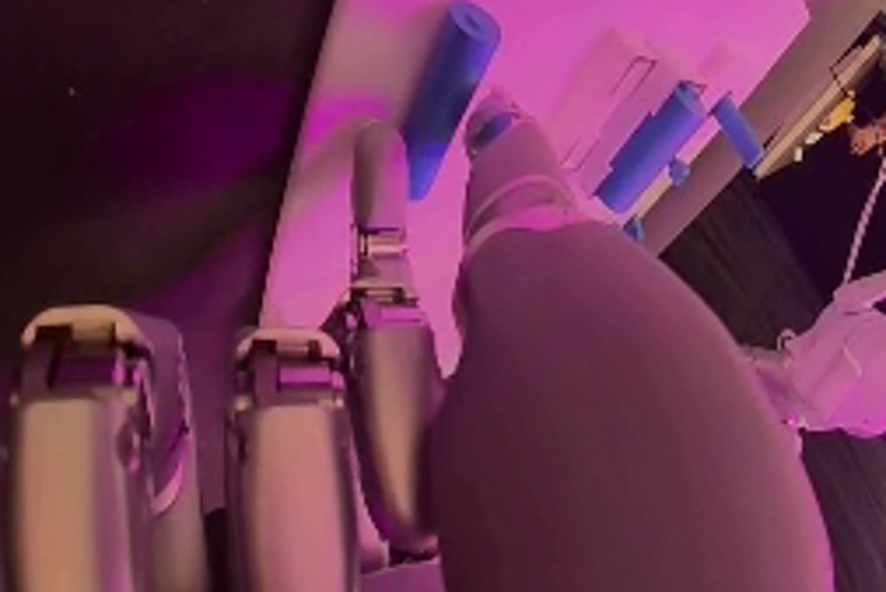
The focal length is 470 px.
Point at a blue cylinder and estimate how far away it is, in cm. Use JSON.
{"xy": [649, 152], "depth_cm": 19.9}
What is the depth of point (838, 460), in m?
1.82
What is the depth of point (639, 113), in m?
0.19
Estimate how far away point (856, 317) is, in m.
0.32
